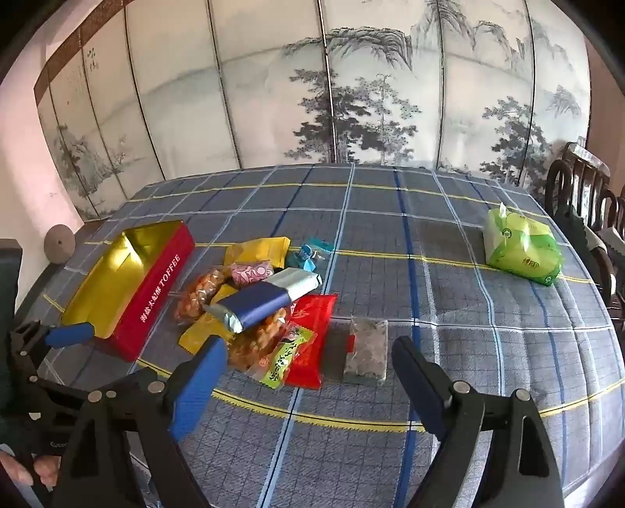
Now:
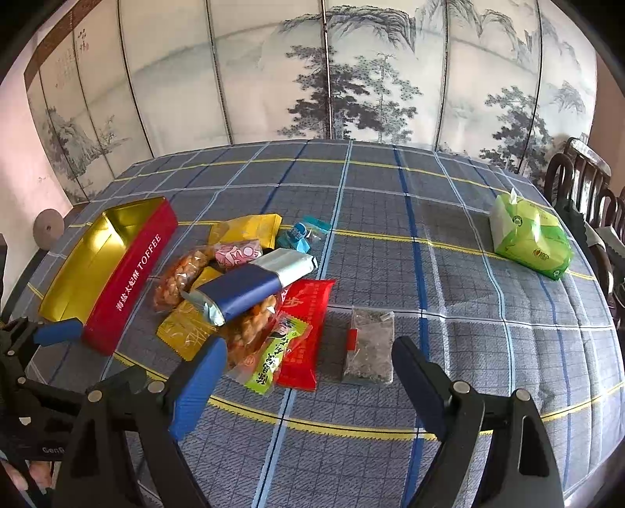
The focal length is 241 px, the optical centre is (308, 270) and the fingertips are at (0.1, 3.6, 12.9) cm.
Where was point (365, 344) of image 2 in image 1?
[362, 347]
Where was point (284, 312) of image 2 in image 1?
[293, 322]
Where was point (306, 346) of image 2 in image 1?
[312, 351]
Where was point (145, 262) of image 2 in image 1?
[166, 280]
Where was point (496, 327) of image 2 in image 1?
[485, 332]
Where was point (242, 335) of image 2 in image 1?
[257, 341]
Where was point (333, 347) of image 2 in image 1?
[335, 351]
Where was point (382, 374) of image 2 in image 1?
[376, 372]
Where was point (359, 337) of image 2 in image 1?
[356, 342]
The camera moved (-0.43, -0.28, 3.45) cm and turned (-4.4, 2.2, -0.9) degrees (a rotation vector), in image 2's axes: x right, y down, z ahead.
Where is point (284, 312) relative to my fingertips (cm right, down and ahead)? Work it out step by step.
Match in image 1: (293, 322)
Lens distortion: small
Corrected for the turn = (293, 322) rotated by (4.4, -2.2, 0.9) degrees = (283, 303)
Shift in y = 303 - 312 = -9 px, too small to triangulate
Estimated depth ≈ 20.2 cm
Right of the camera = (x - centre x) · depth / focal length = (284 - 308) · 20.2 / 241 = -2.0 cm
Down from the camera = (y - centre y) · depth / focal length = (312 - 270) · 20.2 / 241 = 3.5 cm
Offset = (right, down, depth) - fingertips = (-2.0, 3.5, 20.2) - (0.1, 3.6, 12.9) = (-2.1, -0.1, 7.3) cm
Is that point where the fingertips would close? no
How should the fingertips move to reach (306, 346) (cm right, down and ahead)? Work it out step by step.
Match in image 1: (312, 351)
Lens distortion: small
Corrected for the turn = (312, 351) rotated by (4.4, -2.2, 0.9) degrees = (302, 331)
Shift in y = 331 - 346 = -15 px
Pixels from centre = 331 - 270 = 61 px
Depth = (focal length · move down - pixels from centre · move ahead) / shift = (241 · (-0.28) - 61 · 3.45) / (-15) = (-67.48 - 210.45) / (-15) = -277.93 / (-15) = 18.5 cm
Right of the camera ≈ -0.1 cm
Down from the camera ≈ 6.1 cm
Offset = (right, down, depth) - fingertips = (-0.1, 6.1, 18.5) - (0.1, 3.6, 12.9) = (-0.2, 2.5, 5.6) cm
Is that point where the fingertips would close? no
